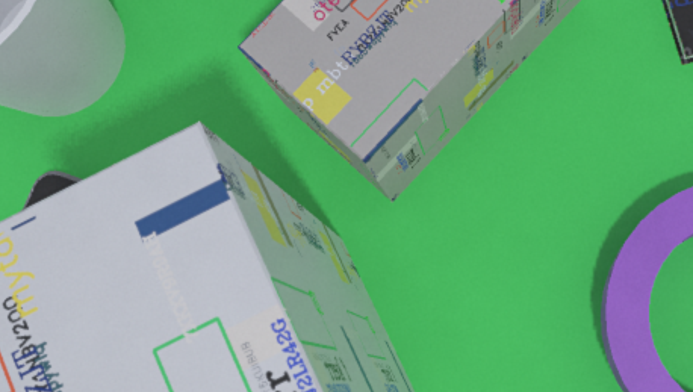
How far away does the box seen at 161,335 sit from the point where this was shot? Answer: Somewhere near 8.7 in.
Looking at this photo, what's the depth of the surface at 636,270? Answer: 14.3 in or so.
Range to the surface at 501,115? Answer: Maybe 16.1 in.
I'd like to know which is nearer the camera: the surface at 239,59 or the surface at 2,317. Answer: Pretty sure it's the surface at 2,317.
Camera distance of the surface at 362,297? Answer: 14.8 in or so.
I'd like the distance from the camera to the surface at 524,371. Answer: Its depth is about 15.2 in.
Tell me the distance from the camera to the surface at 198,365. Answer: Approximately 8.6 in.
Between the box seen at 161,335 and the surface at 636,270, how far is it? Answer: Roughly 8.2 in.
